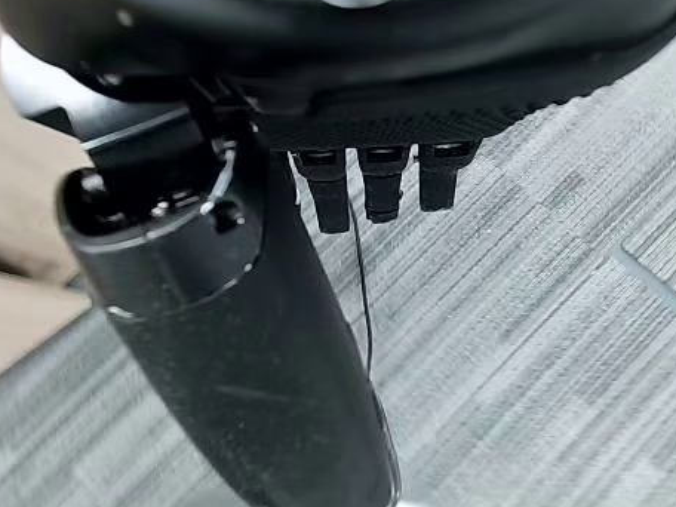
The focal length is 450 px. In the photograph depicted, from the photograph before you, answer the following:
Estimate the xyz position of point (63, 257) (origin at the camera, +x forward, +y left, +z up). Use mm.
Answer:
(583, 358, -5)

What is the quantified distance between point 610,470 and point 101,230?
2.119 ft

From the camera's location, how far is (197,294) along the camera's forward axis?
0.226 feet

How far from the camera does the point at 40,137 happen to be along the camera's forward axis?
0.425 meters

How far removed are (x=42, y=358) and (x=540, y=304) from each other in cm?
67.0

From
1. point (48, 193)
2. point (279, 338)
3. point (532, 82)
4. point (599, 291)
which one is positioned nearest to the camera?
point (532, 82)

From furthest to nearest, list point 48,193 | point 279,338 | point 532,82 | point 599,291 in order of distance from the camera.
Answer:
point 599,291, point 48,193, point 279,338, point 532,82

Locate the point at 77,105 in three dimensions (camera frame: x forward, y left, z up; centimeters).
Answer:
(6.2, 3.6, 2.0)

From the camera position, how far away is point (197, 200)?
67mm

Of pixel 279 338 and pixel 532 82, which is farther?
pixel 279 338

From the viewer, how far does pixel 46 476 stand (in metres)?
0.578

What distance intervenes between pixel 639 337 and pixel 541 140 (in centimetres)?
28.7

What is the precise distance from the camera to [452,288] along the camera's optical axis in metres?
0.589

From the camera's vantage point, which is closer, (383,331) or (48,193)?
(48,193)

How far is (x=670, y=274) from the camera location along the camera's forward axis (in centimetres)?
57.3

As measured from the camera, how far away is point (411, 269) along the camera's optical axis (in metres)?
0.598

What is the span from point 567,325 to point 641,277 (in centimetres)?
11.5

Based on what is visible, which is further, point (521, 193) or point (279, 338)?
point (521, 193)

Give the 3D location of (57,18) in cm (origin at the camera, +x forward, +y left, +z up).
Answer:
(5.1, 3.1, 2.6)

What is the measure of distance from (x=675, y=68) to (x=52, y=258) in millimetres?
876

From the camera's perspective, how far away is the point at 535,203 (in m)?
0.605

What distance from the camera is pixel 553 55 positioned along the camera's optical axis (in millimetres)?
54

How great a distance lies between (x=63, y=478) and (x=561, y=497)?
0.627m
